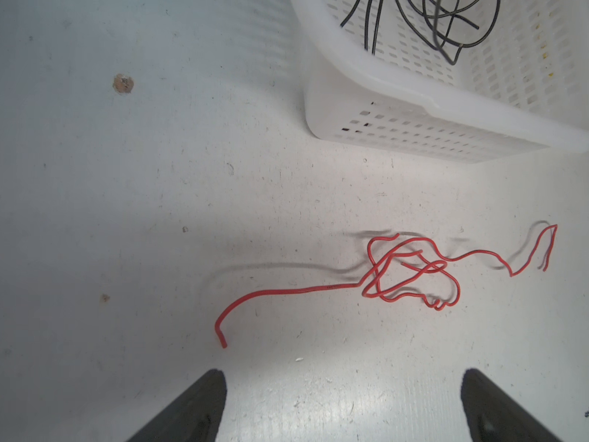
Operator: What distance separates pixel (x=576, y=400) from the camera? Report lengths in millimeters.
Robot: Estimated at 225 mm.
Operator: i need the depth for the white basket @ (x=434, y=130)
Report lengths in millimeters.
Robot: Looks like 174 mm.
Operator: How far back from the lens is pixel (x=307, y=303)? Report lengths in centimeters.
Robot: Somewhere near 17.6 cm.
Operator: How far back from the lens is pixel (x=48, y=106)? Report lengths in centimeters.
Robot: The camera is 17.3 cm from pixel (x=48, y=106).
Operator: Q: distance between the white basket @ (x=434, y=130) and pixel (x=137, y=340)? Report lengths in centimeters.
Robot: 22.8 cm
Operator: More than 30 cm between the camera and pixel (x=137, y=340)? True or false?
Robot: False
